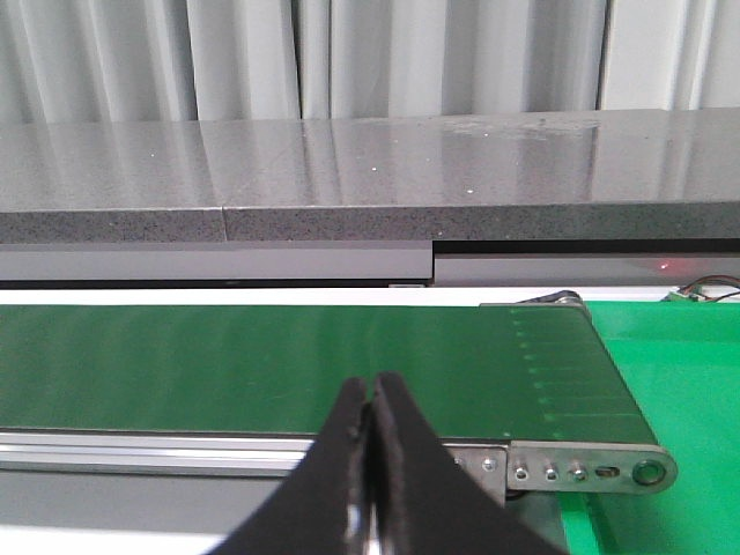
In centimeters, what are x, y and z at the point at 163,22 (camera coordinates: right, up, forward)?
(-38.9, 46.3, 110.2)

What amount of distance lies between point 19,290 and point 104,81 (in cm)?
66.6

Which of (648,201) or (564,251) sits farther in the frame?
(564,251)

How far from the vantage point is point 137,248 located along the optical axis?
25.00 inches

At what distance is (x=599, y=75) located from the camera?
1115 mm

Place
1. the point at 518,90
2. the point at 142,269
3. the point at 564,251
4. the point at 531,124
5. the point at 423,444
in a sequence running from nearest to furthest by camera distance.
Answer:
the point at 423,444
the point at 564,251
the point at 142,269
the point at 531,124
the point at 518,90

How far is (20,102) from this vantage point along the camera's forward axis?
1.21 m

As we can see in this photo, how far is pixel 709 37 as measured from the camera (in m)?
1.04

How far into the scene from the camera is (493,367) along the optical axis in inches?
14.02

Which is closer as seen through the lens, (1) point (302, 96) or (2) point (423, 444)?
(2) point (423, 444)

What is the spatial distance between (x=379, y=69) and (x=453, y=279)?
0.67 m

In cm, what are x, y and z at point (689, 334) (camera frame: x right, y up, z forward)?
(27.6, -6.0, 49.1)

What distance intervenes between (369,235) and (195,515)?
12.84 inches

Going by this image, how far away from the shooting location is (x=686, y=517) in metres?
0.32

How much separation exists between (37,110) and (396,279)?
38.61 inches

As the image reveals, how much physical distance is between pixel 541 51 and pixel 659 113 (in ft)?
0.81

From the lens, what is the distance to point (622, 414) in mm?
309

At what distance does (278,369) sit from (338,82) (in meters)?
0.87

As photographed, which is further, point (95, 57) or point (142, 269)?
point (95, 57)

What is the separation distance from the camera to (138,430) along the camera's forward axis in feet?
1.03

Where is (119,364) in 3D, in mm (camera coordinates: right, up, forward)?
(-162, -66, 376)

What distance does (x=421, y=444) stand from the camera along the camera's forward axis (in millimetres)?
85

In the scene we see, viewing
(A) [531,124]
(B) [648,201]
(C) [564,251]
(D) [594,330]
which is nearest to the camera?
(D) [594,330]
